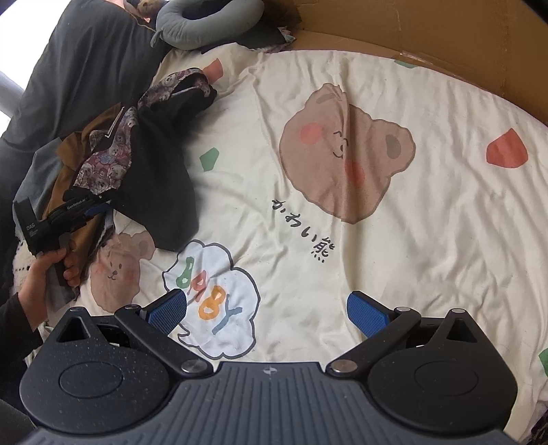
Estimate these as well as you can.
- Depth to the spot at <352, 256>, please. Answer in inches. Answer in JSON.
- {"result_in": 9.9}
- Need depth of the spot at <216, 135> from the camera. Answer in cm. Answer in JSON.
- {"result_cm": 43.1}
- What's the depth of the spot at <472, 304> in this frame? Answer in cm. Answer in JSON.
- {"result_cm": 18.1}
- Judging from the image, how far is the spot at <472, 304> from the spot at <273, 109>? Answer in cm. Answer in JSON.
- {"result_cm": 39.1}
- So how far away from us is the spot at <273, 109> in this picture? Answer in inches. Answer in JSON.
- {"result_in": 15.3}
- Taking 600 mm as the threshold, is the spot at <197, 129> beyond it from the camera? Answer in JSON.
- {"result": false}
